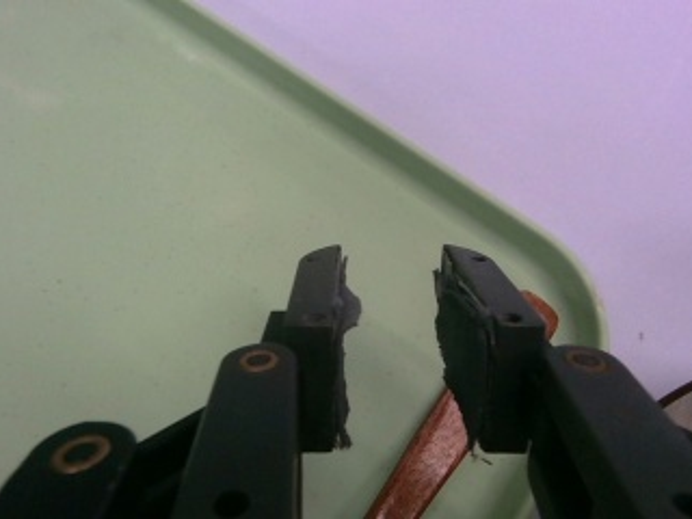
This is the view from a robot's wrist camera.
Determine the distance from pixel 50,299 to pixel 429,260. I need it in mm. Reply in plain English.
A string stretched from pixel 50,299 to pixel 429,260 would measure 118 mm.

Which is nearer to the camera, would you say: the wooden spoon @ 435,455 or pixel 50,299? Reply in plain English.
When the wooden spoon @ 435,455 and pixel 50,299 are compared by distance to the camera, the closer is the wooden spoon @ 435,455.

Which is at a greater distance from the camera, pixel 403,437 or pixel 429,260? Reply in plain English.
Depth comparison of pixel 403,437 and pixel 429,260: the farther is pixel 429,260.

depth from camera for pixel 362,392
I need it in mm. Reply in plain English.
Pixel 362,392 sits 135 mm from the camera.

